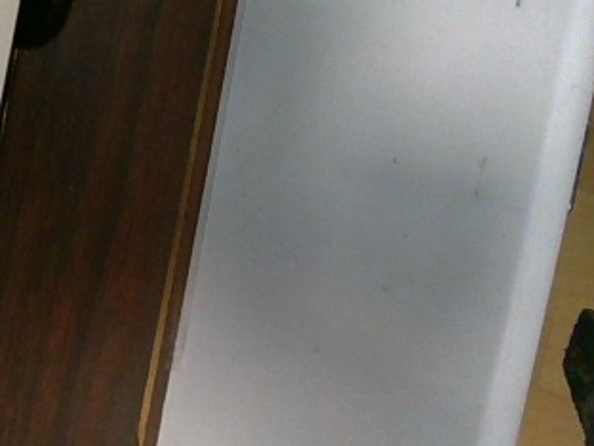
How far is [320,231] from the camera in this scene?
11.11 inches

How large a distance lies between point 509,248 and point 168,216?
11.6cm

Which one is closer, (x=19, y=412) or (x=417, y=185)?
(x=19, y=412)

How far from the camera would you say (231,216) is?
0.294 meters

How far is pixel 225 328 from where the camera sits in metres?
0.294

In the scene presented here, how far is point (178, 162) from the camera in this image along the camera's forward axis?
0.275 metres

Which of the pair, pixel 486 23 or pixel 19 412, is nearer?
pixel 19 412

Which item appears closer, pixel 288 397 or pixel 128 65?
pixel 128 65

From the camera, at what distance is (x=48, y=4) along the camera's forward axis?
0.642 ft

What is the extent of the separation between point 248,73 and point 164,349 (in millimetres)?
112

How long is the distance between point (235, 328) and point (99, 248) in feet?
0.237

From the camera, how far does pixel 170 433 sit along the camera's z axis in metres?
0.301

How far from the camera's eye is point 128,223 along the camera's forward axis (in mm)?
254

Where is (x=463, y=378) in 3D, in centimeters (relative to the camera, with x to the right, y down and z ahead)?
(5.4, 5.1, 26.4)

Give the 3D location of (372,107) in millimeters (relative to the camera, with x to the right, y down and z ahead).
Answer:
(26, -41, 276)

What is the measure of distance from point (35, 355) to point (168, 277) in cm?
7.4

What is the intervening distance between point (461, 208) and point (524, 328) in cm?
4.3

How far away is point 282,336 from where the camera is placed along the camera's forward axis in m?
0.286

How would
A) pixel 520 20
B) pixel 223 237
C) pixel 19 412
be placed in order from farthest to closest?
pixel 223 237 → pixel 520 20 → pixel 19 412

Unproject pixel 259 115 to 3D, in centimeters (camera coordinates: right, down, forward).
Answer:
(-1.5, -4.1, 29.1)

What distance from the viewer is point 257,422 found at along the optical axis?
0.289m

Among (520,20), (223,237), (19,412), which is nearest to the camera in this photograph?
(19,412)

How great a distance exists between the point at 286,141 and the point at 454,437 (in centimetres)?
11.7
